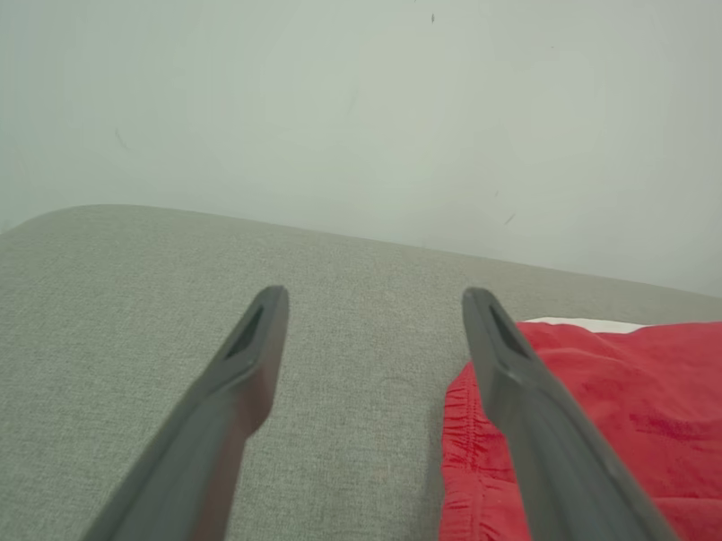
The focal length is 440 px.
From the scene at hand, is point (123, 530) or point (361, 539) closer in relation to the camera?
point (123, 530)

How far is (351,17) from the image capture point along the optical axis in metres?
0.536

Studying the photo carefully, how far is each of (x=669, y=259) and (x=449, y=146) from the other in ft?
1.349

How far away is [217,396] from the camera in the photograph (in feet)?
0.246

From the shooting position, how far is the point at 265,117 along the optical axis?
587 millimetres

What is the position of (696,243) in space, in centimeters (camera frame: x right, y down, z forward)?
(53.1, -4.3, 68.4)

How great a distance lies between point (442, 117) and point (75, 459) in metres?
0.547

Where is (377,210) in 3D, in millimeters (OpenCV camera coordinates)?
(24, -90, 650)

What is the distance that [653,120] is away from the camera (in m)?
0.600

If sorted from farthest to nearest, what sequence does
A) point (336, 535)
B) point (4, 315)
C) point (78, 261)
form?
point (78, 261)
point (4, 315)
point (336, 535)

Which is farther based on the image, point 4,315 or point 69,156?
point 69,156

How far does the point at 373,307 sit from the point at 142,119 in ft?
1.496

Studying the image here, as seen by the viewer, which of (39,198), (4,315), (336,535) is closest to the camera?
(336,535)

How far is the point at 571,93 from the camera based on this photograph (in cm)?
58.2

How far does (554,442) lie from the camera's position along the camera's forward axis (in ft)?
0.228

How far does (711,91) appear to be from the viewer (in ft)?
1.917

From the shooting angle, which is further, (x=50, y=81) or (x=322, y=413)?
(x=50, y=81)

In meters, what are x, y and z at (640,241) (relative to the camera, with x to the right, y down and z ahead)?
(0.438, -0.046, 0.681)

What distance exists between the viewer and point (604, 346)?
0.295 m

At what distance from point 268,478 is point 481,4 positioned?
0.573 meters

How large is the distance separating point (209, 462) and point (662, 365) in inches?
12.26

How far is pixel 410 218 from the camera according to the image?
65.6cm

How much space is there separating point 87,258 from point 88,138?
32.6 cm
